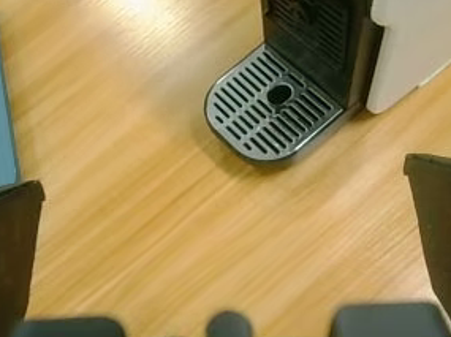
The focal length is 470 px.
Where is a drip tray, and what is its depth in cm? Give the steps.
Location: (268, 111)
Edge pixels: (232, 146), (301, 76)
Size in the image = sqrt((301 - 232)^2 + (146 - 76)^2) = 98 px
Physical size: about 7.1 cm
Distance = focal length * physical size / size in the image = 470 * 7.1 / 98 = 34.1 cm
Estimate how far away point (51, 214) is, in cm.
35.4
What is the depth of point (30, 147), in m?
0.378
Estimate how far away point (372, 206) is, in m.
0.321
